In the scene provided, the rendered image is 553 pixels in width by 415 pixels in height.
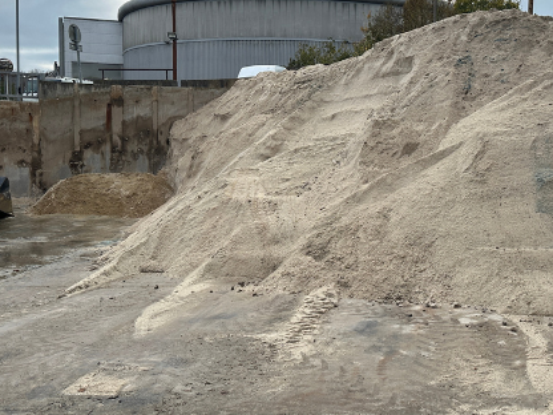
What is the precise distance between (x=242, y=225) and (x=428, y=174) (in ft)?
7.63

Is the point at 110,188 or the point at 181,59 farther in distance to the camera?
the point at 181,59

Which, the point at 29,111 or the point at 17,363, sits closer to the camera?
the point at 17,363

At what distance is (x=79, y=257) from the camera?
9.91 m

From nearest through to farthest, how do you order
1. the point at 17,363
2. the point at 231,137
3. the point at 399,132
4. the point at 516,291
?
the point at 17,363 → the point at 516,291 → the point at 399,132 → the point at 231,137

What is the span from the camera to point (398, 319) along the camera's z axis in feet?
19.0

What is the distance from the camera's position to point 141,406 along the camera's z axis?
4.09m

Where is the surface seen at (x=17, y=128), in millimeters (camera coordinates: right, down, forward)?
(-6780, -2075, 18510)

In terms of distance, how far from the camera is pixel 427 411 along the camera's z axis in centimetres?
389

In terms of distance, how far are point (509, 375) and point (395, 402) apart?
0.91m

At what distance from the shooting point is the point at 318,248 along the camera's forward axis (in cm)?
744

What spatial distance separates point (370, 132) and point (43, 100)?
39.6ft

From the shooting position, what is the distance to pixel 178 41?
131ft

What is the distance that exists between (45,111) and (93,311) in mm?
13260

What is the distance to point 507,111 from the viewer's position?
337 inches

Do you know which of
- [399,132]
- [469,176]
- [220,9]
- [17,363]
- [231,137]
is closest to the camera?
[17,363]

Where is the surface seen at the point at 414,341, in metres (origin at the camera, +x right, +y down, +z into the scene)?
(1.06, 1.03, 5.19)

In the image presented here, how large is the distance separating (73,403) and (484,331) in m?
3.12

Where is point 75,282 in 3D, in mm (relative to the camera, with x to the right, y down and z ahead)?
(-2317, 869, 8038)

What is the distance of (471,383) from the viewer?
4305mm

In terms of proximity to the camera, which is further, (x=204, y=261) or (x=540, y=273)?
(x=204, y=261)

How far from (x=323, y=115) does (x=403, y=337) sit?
7247 mm

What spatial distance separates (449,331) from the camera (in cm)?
539
